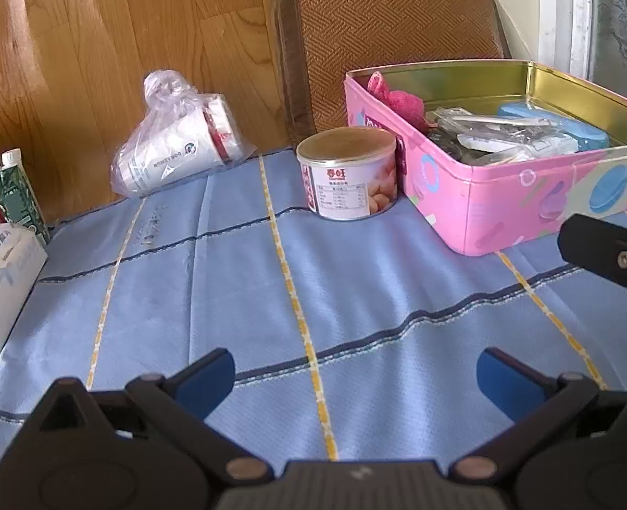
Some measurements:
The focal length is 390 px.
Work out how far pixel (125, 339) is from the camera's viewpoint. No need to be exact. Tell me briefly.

Maybe 25 cm.

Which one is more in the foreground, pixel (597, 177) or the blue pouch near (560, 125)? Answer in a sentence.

Pretty sure it's pixel (597, 177).

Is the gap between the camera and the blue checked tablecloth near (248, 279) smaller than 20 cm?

no

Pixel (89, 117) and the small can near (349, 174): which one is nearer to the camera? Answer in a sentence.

The small can near (349, 174) is closest.

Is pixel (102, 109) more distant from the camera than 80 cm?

no

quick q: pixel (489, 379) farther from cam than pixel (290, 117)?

no

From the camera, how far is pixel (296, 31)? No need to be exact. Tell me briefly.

Approximately 44 cm.

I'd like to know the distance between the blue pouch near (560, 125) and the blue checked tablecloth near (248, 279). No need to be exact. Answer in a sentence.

I get 34 cm.

